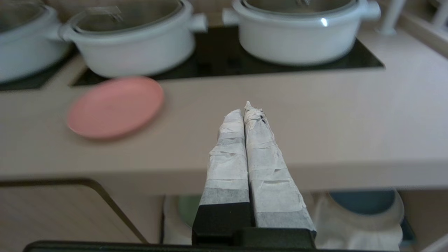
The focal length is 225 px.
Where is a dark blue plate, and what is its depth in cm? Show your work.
Position in the image: (362, 200)
Endpoints: (338, 204), (394, 201)
Size in pixels = sqrt((394 - 338)^2 + (204 - 201)^2) = 56 px
Actual size ≈ 15.9 cm
Distance = focal length * actual size / size in pixels = 225 * 15.9 / 56 = 63.9 cm
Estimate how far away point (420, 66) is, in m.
0.497
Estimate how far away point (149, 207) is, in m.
0.636
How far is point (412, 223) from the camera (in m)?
0.646
